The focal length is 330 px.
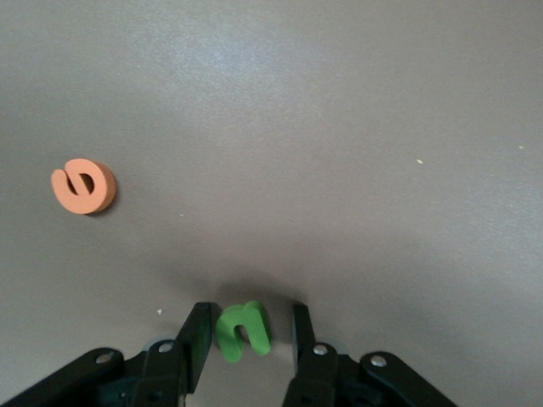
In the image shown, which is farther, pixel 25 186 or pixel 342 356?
pixel 25 186

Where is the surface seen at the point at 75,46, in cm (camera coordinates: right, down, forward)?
(-9.2, -7.4, 15.1)

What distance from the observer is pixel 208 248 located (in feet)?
0.512

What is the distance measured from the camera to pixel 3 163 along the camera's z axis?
158mm

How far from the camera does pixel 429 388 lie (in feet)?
0.314

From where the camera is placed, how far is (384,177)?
0.148m

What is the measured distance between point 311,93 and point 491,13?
0.083 meters

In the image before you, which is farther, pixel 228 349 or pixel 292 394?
pixel 228 349

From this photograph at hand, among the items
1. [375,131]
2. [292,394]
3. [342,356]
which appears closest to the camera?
[292,394]

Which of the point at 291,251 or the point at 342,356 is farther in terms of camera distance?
the point at 291,251

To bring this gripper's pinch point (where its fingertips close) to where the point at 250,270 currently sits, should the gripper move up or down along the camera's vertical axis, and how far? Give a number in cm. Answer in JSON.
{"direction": "up", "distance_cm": 2.9}

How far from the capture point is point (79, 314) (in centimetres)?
16.3

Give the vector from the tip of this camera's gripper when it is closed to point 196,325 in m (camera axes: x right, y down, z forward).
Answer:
(-0.022, -0.009, -0.025)

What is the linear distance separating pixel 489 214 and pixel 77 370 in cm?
17.3

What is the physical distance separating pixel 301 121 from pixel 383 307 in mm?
94

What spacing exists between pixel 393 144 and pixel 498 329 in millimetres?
99

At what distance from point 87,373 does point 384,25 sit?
0.174 metres

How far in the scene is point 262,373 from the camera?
0.526 ft

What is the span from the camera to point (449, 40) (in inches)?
5.57

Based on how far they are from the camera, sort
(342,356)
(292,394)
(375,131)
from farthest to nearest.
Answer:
(375,131) > (342,356) > (292,394)

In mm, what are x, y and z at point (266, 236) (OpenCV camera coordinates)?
(-3, 15, 154)

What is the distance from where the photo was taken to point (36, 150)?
0.515ft

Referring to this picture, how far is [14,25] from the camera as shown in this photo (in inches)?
5.99

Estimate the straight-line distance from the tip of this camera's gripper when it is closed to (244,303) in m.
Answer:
0.014

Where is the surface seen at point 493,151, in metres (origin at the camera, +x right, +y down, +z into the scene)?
(0.097, -0.024, 0.144)

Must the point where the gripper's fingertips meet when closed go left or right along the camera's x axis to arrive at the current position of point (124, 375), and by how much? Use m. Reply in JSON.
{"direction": "left", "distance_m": 0.040}

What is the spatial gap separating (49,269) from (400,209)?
0.172 metres
